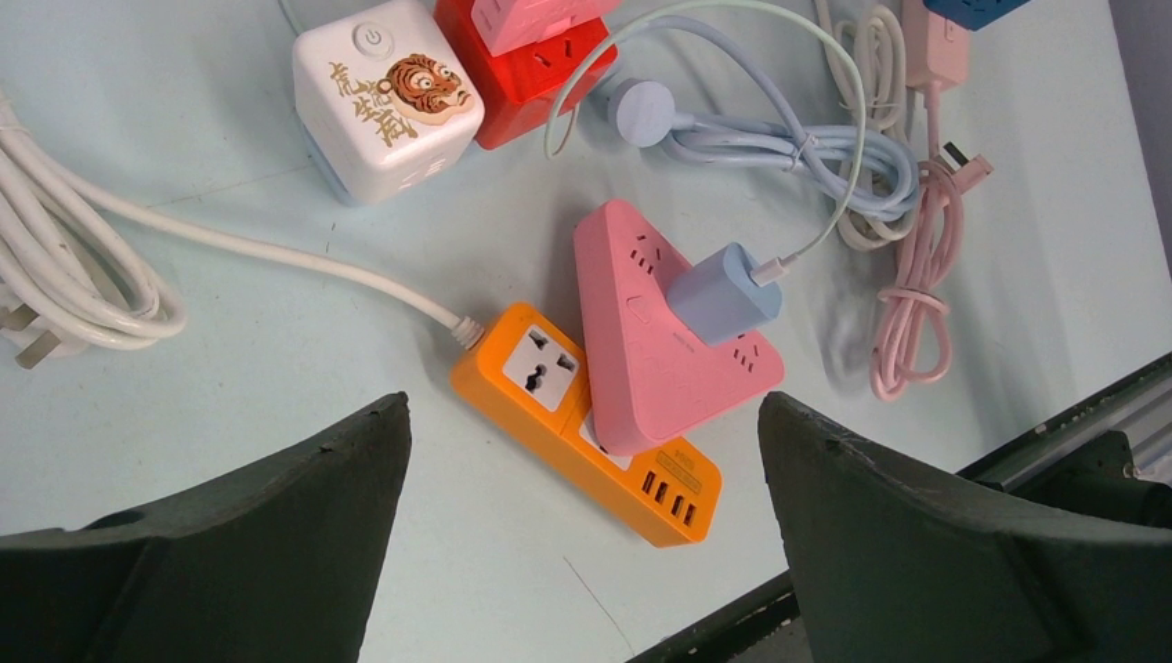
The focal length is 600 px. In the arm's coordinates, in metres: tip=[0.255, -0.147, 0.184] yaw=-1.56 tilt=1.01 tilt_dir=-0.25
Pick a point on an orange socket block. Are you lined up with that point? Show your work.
Orange socket block: at (527, 390)
Where the gripper would land, going straight down: (465, 398)
Gap right in the picture ≈ 0.026 m
Gap up in the picture ≈ 0.005 m
Picture right, in the arm's axes = (cos(yaw), sin(yaw)) = (cos(-1.56), sin(-1.56)) = (0.011, -1.000)
Picture up, in the arm's axes = (-sin(yaw), cos(yaw)) = (1.000, 0.011)
Move = gap right * picture right + gap up * picture up = 0.026 * (0.011, -1.000) + 0.005 * (1.000, 0.011) = (0.005, -0.026) m
New position = tip + move = (0.255, -0.147) + (0.005, -0.026) = (0.260, -0.173) m
Distance to move = sqrt(0.005^2 + (-0.026)^2) = 0.026 m
Lined up (within 0.02 m)? 0.026 >= 0.02, so no
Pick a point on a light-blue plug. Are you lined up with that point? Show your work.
Light-blue plug: at (717, 300)
Where the gripper would land, going straight down: (465, 398)
Gap right in the picture ≈ 0.117 m
Gap up in the picture ≈ 0.049 m
Picture right, in the arm's axes = (cos(yaw), sin(yaw)) = (cos(-1.56), sin(-1.56)) = (0.011, -1.000)
Picture up, in the arm's axes = (-sin(yaw), cos(yaw)) = (1.000, 0.011)
Move = gap right * picture right + gap up * picture up = 0.117 * (0.011, -1.000) + 0.049 * (1.000, 0.011) = (0.050, -0.116) m
New position = tip + move = (0.255, -0.147) + (0.050, -0.116) = (0.305, -0.263) m
Distance to move = sqrt(0.050^2 + (-0.116)^2) = 0.126 m
Lined up (within 0.02 m)? 0.126 >= 0.02, so no
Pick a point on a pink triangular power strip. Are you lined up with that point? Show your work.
Pink triangular power strip: at (669, 380)
Where the gripper would land, going straight down: (465, 398)
Gap right in the picture ≈ 0.096 m
Gap up in the picture ≈ 0.009 m
Picture right, in the arm's axes = (cos(yaw), sin(yaw)) = (cos(-1.56), sin(-1.56)) = (0.011, -1.000)
Picture up, in the arm's axes = (-sin(yaw), cos(yaw)) = (1.000, 0.011)
Move = gap right * picture right + gap up * picture up = 0.096 * (0.011, -1.000) + 0.009 * (1.000, 0.011) = (0.010, -0.096) m
New position = tip + move = (0.255, -0.147) + (0.010, -0.096) = (0.265, -0.243) m
Distance to move = sqrt(0.010^2 + (-0.096)^2) = 0.097 m
Lined up (within 0.02 m)? 0.097 >= 0.02, so no
